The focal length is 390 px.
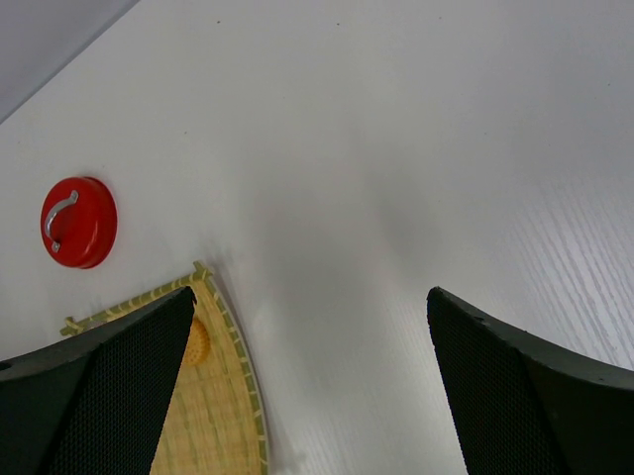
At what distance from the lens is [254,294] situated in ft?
1.197

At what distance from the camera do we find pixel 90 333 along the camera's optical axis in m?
0.097

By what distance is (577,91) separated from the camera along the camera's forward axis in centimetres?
26.5

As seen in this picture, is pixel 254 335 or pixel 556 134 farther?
pixel 254 335

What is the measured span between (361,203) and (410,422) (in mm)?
180

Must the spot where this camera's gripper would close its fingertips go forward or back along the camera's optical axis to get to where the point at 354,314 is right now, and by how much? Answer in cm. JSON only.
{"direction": "forward", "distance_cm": 17.7}

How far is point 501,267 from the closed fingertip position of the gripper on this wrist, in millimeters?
192

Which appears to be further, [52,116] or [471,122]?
[52,116]

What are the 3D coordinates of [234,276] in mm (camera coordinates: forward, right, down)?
(375, -80, 34)

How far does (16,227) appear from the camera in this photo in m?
0.518

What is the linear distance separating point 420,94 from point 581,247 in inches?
6.42

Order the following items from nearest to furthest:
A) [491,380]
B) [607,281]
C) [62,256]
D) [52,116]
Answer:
[491,380], [607,281], [62,256], [52,116]

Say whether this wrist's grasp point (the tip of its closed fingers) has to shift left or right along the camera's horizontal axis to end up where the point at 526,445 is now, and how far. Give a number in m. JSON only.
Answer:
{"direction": "right", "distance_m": 0.047}

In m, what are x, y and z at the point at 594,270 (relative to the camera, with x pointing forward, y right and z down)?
(0.259, 0.188, 0.020)

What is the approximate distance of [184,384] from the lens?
390mm

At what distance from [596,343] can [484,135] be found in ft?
0.538

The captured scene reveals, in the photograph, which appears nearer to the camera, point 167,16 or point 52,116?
point 167,16

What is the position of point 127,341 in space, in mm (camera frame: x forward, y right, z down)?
(97, -48, 26)

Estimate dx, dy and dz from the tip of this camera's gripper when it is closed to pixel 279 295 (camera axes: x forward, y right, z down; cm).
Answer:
(20.5, -3.0, 3.0)

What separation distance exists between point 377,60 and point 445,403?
0.280 meters

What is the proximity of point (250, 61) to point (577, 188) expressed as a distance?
0.300m

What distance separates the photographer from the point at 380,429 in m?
0.314

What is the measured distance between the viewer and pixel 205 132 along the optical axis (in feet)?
1.287

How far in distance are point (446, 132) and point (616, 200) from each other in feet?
0.403

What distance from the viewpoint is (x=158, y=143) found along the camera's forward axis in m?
0.418

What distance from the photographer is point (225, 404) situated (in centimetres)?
36.8

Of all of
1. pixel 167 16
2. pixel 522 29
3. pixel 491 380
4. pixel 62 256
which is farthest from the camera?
pixel 62 256
